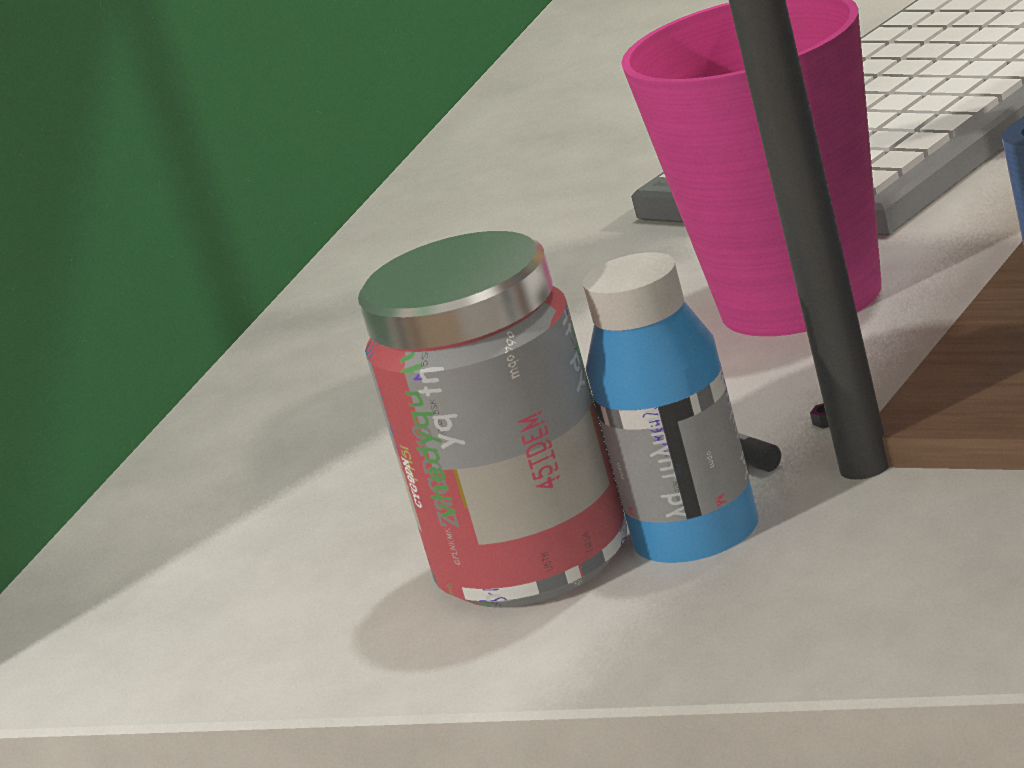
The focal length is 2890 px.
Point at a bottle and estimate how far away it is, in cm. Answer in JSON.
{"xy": [665, 413], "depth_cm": 91.1}
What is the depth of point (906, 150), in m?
1.173
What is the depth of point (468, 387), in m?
0.897
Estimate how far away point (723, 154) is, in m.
1.040
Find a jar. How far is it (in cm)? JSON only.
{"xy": [492, 419], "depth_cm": 90.1}
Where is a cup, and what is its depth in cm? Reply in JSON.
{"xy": [732, 160], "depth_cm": 104.0}
